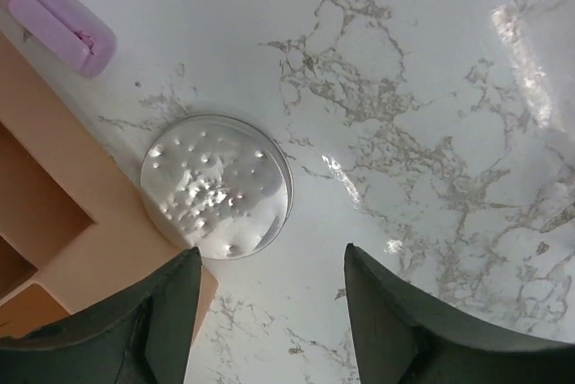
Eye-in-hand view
| the peach organiser located at [39, 194] forward distance from tips along the gripper's pointing direction | 2.2 in. |
| sideways move to the peach organiser located at [39, 194] | Left: 4.9 in. |
